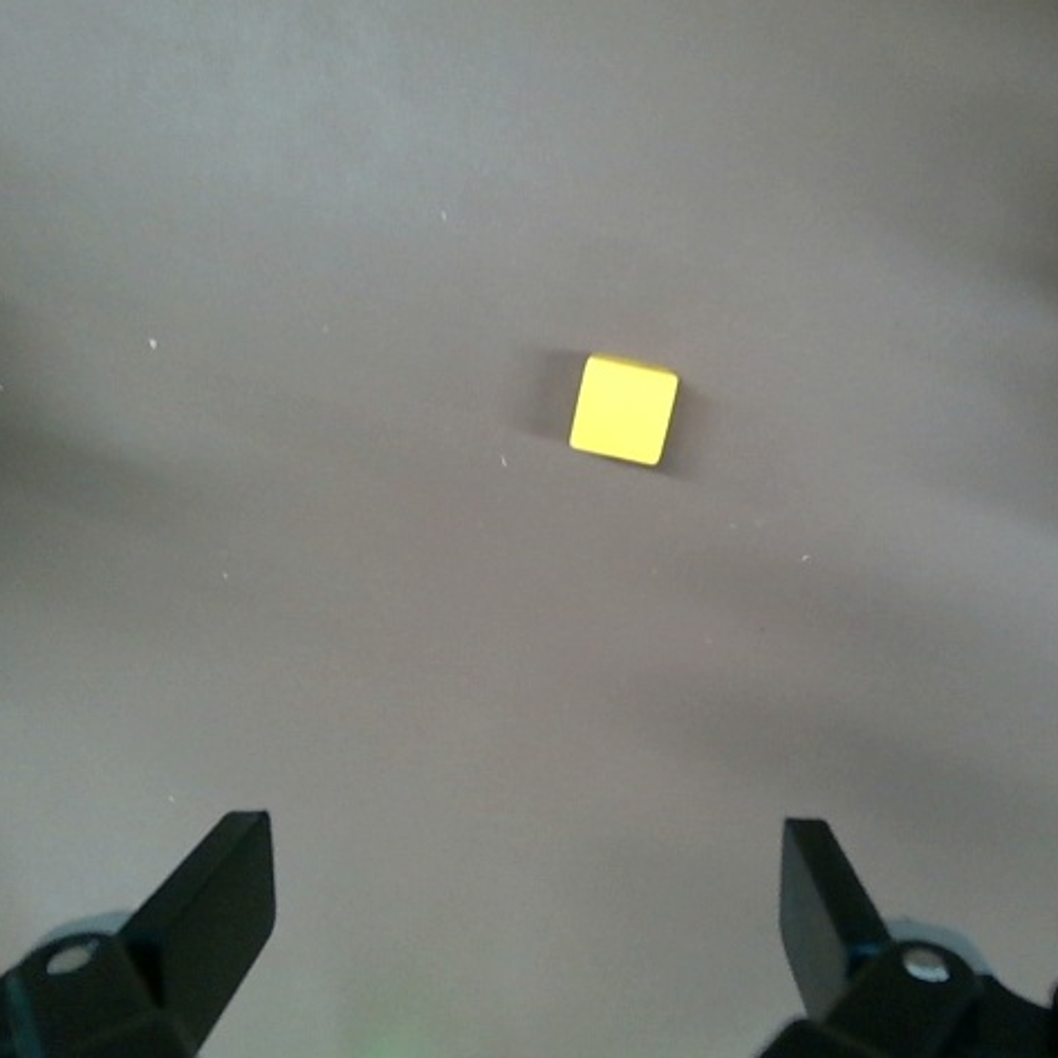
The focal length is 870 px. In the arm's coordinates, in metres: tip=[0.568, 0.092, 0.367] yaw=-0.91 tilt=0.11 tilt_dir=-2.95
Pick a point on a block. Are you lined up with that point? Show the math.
Block: at (626, 411)
Where the gripper would land: (598, 492)
Error right in the picture ≈ 0.018 m
Error up in the picture ≈ 0.054 m
Picture right, in the arm's axes = (cos(yaw), sin(yaw)) = (cos(-0.91), sin(-0.91)) = (0.614, -0.790)
Picture up, in the arm's axes = (-sin(yaw), cos(yaw)) = (0.790, 0.614)
Move = error right * picture right + error up * picture up = 0.018 * (0.614, -0.790) + 0.054 * (0.790, 0.614) = (0.054, 0.019) m
Goal = tip + move = (0.568, 0.092) + (0.054, 0.019) = (0.622, 0.111) m
Distance to move = sqrt(0.054^2 + 0.019^2) = 0.057 m
Lined up (within 0.02 m)? 0.057 >= 0.02, so no
